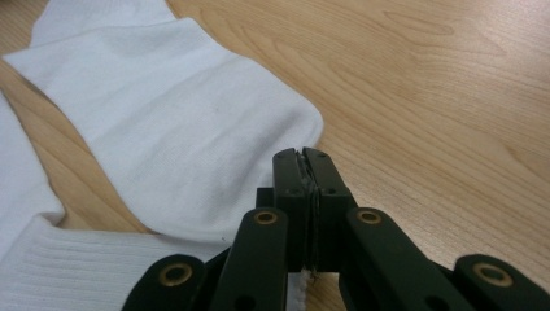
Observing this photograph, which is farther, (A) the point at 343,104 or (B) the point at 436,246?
(A) the point at 343,104

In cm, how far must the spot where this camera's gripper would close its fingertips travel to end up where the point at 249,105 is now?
4.1

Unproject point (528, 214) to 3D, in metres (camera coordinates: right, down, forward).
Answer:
(0.094, 0.022, 0.104)

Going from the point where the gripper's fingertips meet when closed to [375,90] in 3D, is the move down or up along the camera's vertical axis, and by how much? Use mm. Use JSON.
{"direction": "up", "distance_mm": 37}

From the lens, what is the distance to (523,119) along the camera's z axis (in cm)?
11.9

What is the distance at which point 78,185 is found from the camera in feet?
0.41

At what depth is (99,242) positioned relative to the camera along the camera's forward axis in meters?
0.11

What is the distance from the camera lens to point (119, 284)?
10.3 centimetres

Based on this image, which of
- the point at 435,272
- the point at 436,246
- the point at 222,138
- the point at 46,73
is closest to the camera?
the point at 435,272

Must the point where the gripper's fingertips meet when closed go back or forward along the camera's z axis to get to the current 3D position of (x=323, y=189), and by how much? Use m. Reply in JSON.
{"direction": "back", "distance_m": 0.038}

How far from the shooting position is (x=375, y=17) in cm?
15.2

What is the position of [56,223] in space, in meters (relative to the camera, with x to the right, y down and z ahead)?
(-0.093, 0.029, 0.120)

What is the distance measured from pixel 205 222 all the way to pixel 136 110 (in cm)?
8.0

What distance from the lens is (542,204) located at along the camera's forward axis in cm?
10.5

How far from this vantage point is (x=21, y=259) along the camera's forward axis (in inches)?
4.27

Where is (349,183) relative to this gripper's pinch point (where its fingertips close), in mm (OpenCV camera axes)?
(22, 5, 3)

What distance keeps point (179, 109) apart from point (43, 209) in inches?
2.86

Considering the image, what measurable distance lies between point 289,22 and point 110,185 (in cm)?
12.3

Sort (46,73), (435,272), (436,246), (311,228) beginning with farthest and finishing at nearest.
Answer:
(46,73)
(436,246)
(311,228)
(435,272)

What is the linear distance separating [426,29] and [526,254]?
0.364 ft

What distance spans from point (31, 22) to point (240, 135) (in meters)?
0.17

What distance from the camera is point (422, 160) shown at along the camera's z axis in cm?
11.6

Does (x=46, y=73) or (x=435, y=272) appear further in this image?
(x=46, y=73)

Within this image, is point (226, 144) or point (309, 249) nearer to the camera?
point (309, 249)

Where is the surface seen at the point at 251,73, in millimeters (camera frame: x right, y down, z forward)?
(-12, -42, 143)

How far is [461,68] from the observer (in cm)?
13.3

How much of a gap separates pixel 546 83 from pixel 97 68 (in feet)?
0.73
